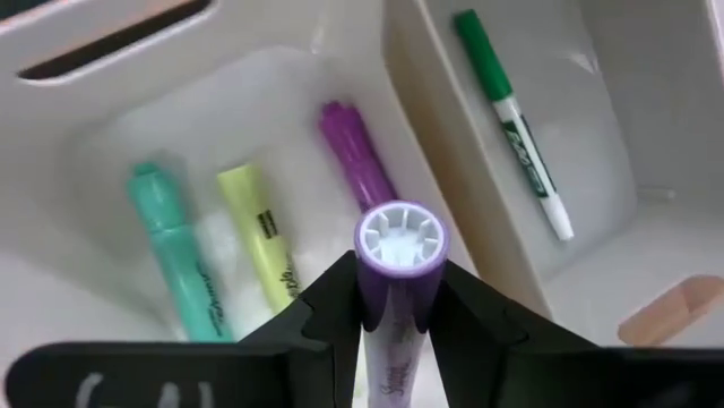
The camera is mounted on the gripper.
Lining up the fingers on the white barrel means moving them 6.6 cm to the right and 3.4 cm up.
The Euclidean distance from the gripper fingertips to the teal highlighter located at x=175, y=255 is 9.8 cm.
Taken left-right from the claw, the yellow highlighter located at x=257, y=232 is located 5.6 cm to the left.
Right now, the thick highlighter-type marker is 3.6 cm from the gripper tips.
